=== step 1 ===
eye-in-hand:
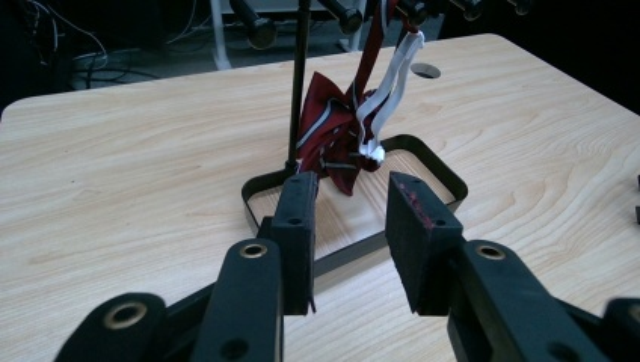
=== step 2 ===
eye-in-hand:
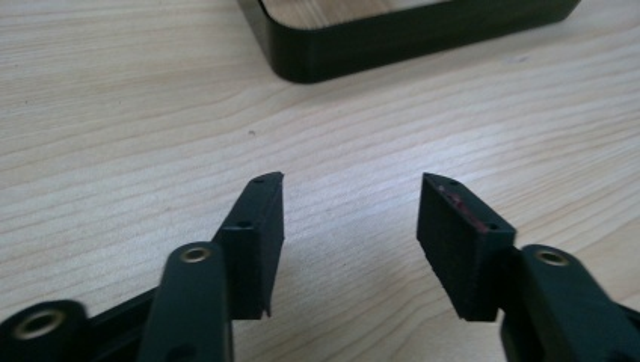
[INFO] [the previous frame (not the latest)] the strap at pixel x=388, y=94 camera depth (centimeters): 23.6
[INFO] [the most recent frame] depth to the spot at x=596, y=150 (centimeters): 15.1
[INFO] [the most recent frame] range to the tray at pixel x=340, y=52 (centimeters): 14.7
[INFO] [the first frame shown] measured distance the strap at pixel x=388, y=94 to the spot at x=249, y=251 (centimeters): 19.4
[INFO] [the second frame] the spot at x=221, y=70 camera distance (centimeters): 15.9
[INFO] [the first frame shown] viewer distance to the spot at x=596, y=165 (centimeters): 40.1
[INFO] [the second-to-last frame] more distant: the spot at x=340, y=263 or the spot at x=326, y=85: spot at x=340, y=263
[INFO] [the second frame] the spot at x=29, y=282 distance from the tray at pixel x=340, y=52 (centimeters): 14.5
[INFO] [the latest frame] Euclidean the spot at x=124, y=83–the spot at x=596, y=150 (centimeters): 22.2
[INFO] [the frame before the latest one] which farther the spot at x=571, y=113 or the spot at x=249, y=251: spot at x=571, y=113
